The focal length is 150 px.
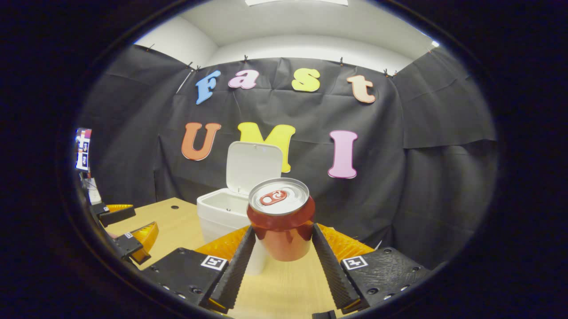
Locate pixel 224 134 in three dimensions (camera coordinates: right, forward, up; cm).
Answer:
(-40.2, 84.0, 21.6)

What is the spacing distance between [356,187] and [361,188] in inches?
1.33

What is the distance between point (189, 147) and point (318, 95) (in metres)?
0.972

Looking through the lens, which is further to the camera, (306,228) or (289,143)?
(289,143)

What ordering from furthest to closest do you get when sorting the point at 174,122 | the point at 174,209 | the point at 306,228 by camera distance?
the point at 174,122 → the point at 174,209 → the point at 306,228

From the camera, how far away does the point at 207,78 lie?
2.811 ft

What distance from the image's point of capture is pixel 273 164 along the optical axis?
18.25 inches

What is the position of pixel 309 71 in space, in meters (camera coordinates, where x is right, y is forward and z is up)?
(0.161, 0.796, 0.748)

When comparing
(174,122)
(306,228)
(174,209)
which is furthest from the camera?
(174,122)

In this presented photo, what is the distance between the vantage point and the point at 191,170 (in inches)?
32.51

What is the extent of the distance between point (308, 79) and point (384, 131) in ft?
2.070

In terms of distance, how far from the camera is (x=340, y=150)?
75.1 centimetres

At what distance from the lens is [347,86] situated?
2.484 ft

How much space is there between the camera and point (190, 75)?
0.836m

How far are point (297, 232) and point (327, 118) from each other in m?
0.811

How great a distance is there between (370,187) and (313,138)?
479 millimetres

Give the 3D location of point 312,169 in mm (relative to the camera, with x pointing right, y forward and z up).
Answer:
(143, 778, -33)

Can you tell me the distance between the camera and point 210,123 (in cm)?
84.6

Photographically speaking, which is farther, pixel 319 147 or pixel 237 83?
pixel 237 83

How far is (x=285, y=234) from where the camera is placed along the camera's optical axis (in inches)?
4.09

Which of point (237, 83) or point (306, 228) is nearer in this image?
point (306, 228)

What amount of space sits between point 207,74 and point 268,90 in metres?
0.674

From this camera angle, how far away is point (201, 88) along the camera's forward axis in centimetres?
85.6
